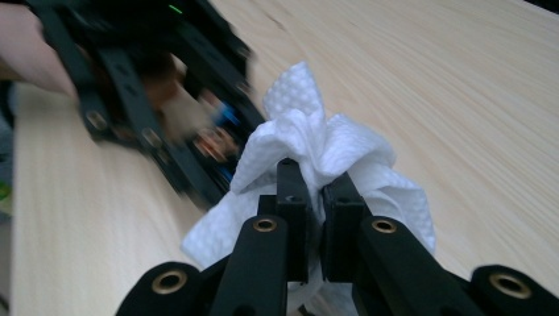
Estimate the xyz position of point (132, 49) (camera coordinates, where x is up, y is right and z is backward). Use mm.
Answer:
(54, -73, -142)

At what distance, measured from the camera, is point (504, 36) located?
32.9 centimetres

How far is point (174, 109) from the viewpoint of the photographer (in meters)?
0.24

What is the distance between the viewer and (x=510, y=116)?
0.797ft

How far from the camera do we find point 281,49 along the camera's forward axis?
0.30 meters

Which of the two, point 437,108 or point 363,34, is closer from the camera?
point 437,108

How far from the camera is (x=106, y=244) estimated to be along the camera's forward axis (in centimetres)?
16.7

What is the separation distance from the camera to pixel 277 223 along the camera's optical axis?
0.07 m

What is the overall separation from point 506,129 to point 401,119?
0.09m

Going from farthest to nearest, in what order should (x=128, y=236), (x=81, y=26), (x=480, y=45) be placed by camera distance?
(x=480, y=45)
(x=128, y=236)
(x=81, y=26)

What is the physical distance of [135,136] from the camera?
0.13m

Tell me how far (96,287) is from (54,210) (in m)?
0.06

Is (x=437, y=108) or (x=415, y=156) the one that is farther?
(x=437, y=108)

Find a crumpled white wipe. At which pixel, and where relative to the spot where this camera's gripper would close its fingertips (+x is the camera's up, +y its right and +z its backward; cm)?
(317,141), offset (1.2, 0.3, 2.3)

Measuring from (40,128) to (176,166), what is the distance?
17.0 cm

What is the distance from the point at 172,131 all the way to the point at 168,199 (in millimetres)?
62

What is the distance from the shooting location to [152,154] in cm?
13.0

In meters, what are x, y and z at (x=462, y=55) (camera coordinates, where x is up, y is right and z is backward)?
(0.108, 0.193, -0.301)
